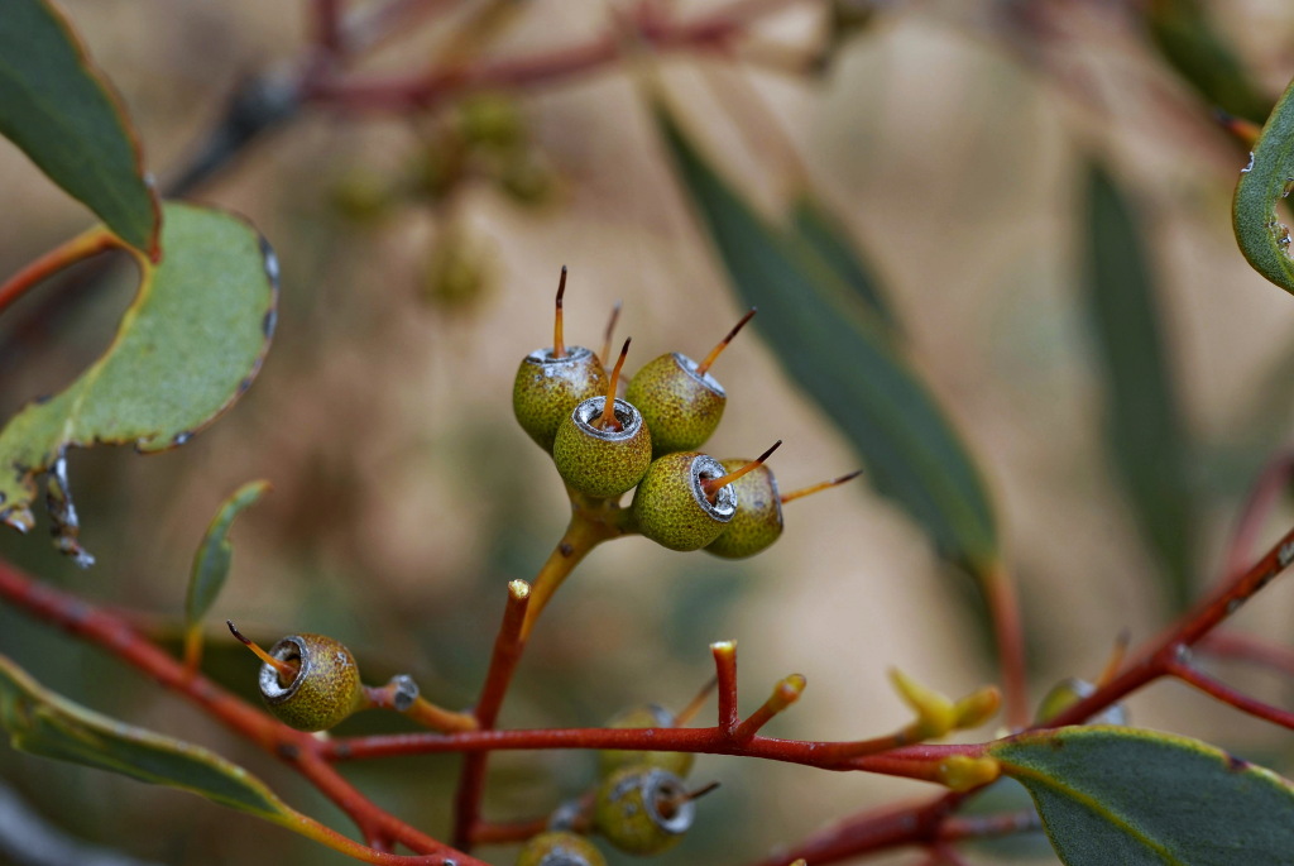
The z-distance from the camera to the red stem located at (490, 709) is 0.139 m.
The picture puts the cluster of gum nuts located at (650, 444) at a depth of 0.136 m.
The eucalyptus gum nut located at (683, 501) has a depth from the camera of 0.133 m.
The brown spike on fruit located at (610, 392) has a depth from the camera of 0.131 m.
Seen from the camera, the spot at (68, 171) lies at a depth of 0.151 m.
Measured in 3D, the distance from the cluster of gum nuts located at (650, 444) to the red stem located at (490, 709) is 0.024 m.
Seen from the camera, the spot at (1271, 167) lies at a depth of 0.138 m.
